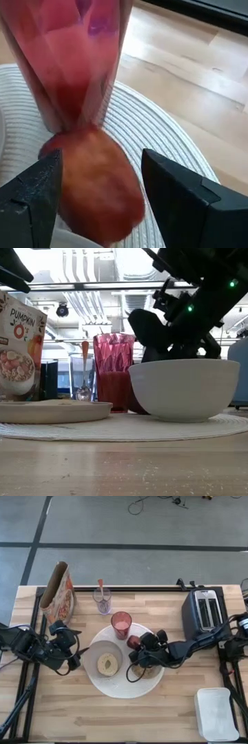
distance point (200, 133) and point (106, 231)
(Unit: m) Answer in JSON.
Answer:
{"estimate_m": 0.14}
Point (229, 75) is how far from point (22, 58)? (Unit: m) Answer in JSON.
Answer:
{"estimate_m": 0.24}
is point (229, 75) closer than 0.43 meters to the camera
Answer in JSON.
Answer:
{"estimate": true}
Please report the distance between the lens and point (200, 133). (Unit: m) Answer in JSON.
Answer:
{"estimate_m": 0.22}
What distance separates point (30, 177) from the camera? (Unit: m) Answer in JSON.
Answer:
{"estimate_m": 0.07}
